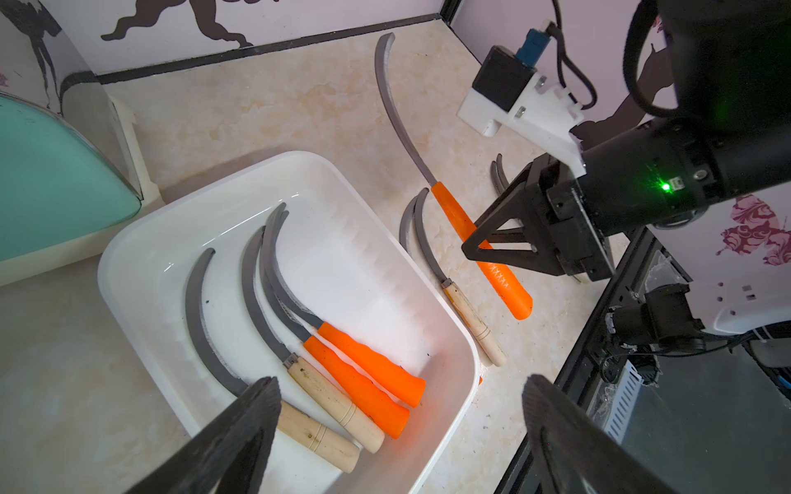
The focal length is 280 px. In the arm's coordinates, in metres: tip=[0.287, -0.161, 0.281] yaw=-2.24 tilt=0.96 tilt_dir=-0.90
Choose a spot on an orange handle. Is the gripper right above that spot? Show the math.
Orange handle: at (385, 412)
Where the gripper would land: (328, 385)
Offset right in the image ≈ 0.065 m
Offset up in the image ≈ -0.026 m
Image right, in the arm's axes = (cos(yaw), sin(yaw)) = (cos(-2.24), sin(-2.24)) = (-0.620, -0.784)
Image up, in the arm's axes = (-sin(yaw), cos(yaw)) = (0.784, -0.620)
Move = offset right × image right + offset up × image up = 0.065 × (-0.620, -0.784) + (-0.026) × (0.784, -0.620) = (-0.061, -0.035) m
Target = tip + move = (0.287, -0.161) + (-0.061, -0.035) = (0.226, -0.196) m
Distance to move = √((-0.061)² + (-0.035)²) = 0.070 m
Lined up (within 0.02 m)? 0.070 ≥ 0.02, so no
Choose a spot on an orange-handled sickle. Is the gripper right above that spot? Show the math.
Orange-handled sickle: at (509, 289)
Where the gripper would land: (328, 385)
Offset right in the image ≈ 0.138 m
Offset up in the image ≈ 0.072 m
Image right, in the arm's axes = (cos(yaw), sin(yaw)) = (cos(-2.24), sin(-2.24)) = (-0.620, -0.784)
Image up, in the arm's axes = (-sin(yaw), cos(yaw)) = (0.784, -0.620)
Move = offset right × image right + offset up × image up = 0.138 × (-0.620, -0.784) + 0.072 × (0.784, -0.620) = (-0.029, -0.153) m
Target = tip + move = (0.287, -0.161) + (-0.029, -0.153) = (0.258, -0.314) m
Distance to move = √((-0.029)² + (-0.153)²) = 0.156 m
Lined up (within 0.02 m)? 0.156 ≥ 0.02, so no
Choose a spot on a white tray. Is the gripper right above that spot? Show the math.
White tray: at (350, 271)
Where the gripper would land: (328, 385)
Offset right in the image ≈ 0.018 m
Offset up in the image ≈ 0.130 m
Image right, in the arm's axes = (cos(yaw), sin(yaw)) = (cos(-2.24), sin(-2.24)) = (-0.620, -0.784)
Image up, in the arm's axes = (-sin(yaw), cos(yaw)) = (0.784, -0.620)
Move = offset right × image right + offset up × image up = 0.018 × (-0.620, -0.784) + 0.130 × (0.784, -0.620) = (0.091, -0.095) m
Target = tip + move = (0.287, -0.161) + (0.091, -0.095) = (0.378, -0.256) m
Distance to move = √(0.091² + (-0.095)²) = 0.132 m
Lined up (within 0.02 m)? 0.132 ≥ 0.02, so no
